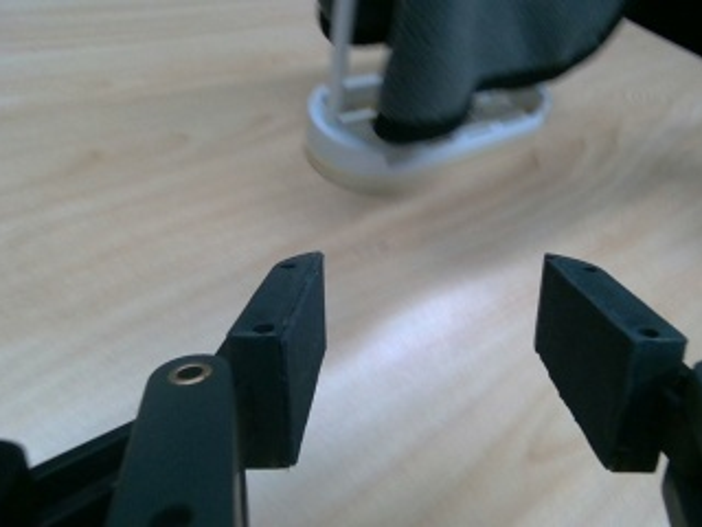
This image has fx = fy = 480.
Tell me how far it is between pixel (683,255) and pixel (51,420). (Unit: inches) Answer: The actual distance between pixel (683,255) and pixel (51,420) is close to 12 in.
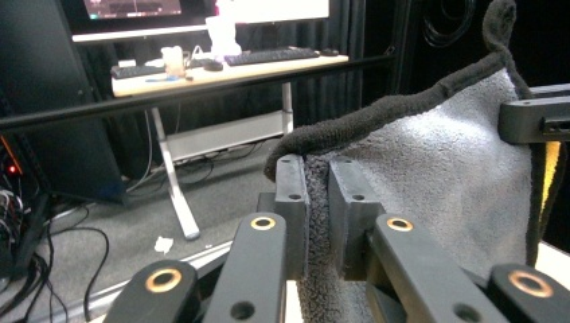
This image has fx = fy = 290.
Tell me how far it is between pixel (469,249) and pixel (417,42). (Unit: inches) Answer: The actual distance between pixel (469,249) and pixel (417,42) is close to 58 in.
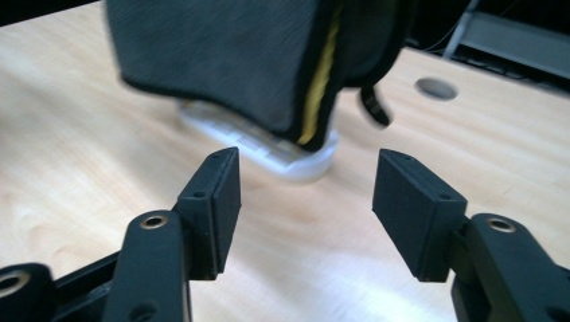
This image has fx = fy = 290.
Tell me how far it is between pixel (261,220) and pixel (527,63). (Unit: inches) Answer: The actual distance between pixel (261,220) and pixel (527,63) is close to 63 in.
